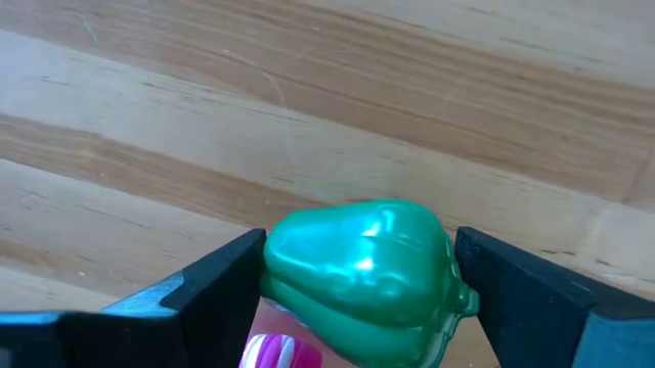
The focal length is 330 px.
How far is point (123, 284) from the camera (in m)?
0.123
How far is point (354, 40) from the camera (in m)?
0.100
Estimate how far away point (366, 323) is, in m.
0.079
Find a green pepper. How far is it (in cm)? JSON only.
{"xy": [357, 271], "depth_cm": 7.9}
